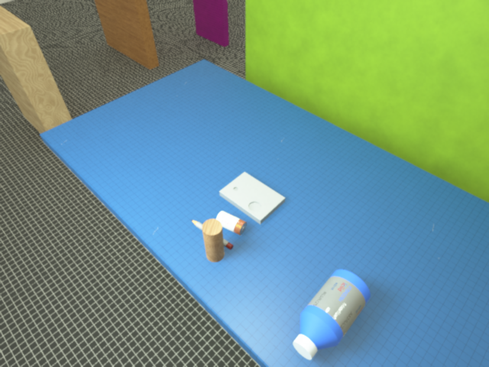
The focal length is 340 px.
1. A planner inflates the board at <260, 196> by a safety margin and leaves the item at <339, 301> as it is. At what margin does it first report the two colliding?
15.9 centimetres
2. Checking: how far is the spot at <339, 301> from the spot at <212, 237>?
20.3 centimetres
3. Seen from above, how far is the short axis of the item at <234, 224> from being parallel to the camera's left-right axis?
60°
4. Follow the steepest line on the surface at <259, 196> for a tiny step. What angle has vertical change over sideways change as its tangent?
0°
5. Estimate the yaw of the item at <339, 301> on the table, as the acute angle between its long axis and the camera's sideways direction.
47°
